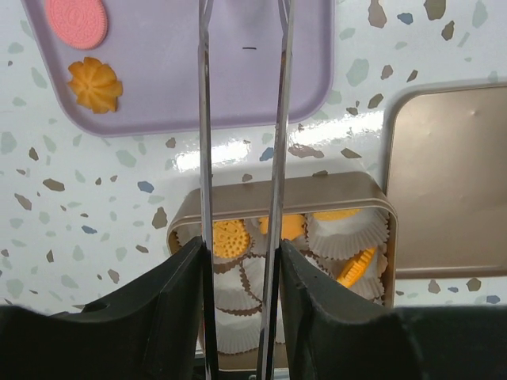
I want to know the distance between the gripper fingertips and the orange cookie at (96, 85).
A. 76.4 cm
B. 154.5 cm
C. 37.8 cm
D. 18.7 cm
=> D.
How far forward is the lilac tray at (148, 47), measured from the fingertips along where the gripper points?
A. 28.2 cm
B. 48.9 cm
C. 16.3 cm
=> C.
Right or left: which way to slide the gripper toward the lilac tray at (148, 47)?
A. left
B. right
=> A.
